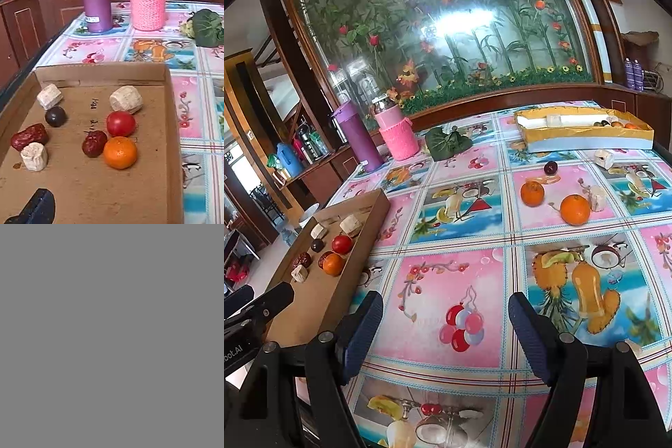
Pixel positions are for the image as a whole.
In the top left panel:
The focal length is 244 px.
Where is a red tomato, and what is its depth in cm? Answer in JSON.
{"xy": [121, 123], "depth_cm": 26.3}
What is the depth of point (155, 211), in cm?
21.0
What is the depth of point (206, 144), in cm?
27.0
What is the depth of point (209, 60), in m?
0.41
